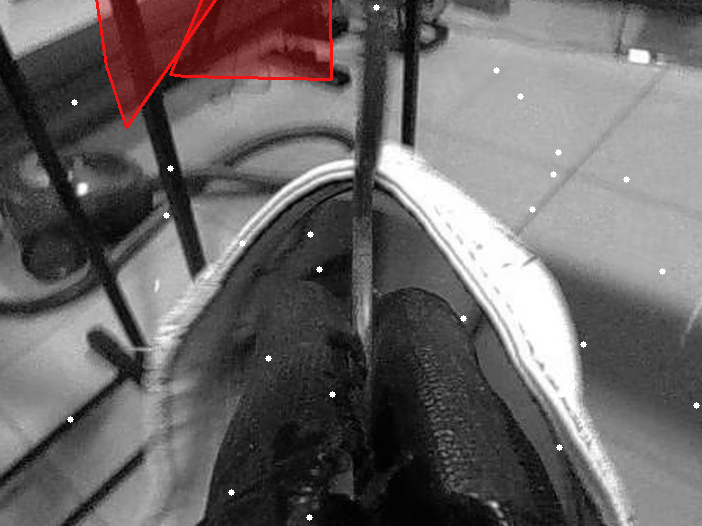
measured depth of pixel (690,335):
101.9cm.
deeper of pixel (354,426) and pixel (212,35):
Pixel (212,35).
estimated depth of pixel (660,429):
91.0cm.
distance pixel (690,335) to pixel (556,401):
106.8cm.
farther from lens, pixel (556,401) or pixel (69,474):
Pixel (69,474).
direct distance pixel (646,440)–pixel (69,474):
82.0cm.
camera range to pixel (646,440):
90.0cm.
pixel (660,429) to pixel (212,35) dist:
80.3cm.
